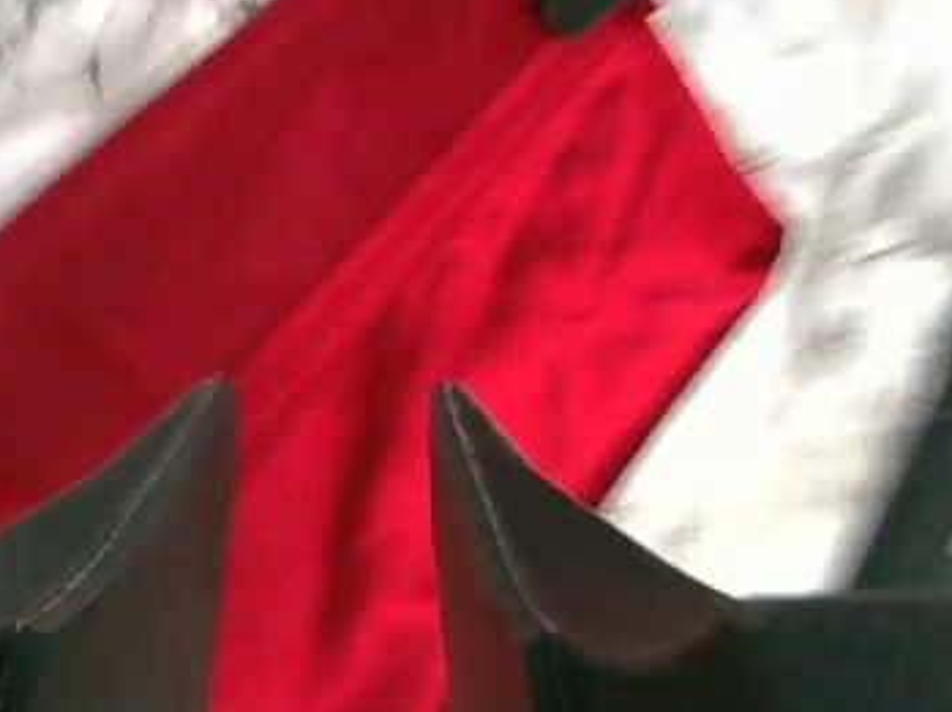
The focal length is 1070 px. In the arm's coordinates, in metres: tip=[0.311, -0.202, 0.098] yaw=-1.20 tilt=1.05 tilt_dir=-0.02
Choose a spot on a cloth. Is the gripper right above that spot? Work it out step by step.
Cloth: at (405, 192)
Going straight down, the gripper lands at: (105, 385)
Gap right in the image ≈ 0.076 m
Gap up in the image ≈ 0.046 m
Image right, in the arm's axes = (cos(yaw), sin(yaw)) = (cos(-1.20), sin(-1.20)) = (0.362, -0.932)
Image up, in the arm's axes = (-sin(yaw), cos(yaw)) = (0.932, 0.362)
Move = gap right × image right + gap up × image up = 0.076 × (0.362, -0.932) + 0.046 × (0.932, 0.362) = (0.070, -0.054) m
Target = tip + move = (0.311, -0.202) + (0.070, -0.054) = (0.381, -0.256) m
Length of the move = √(0.070² + (-0.054)²) = 0.088 m
Lined up (within 0.02 m)? 0.088 ≥ 0.02, so no
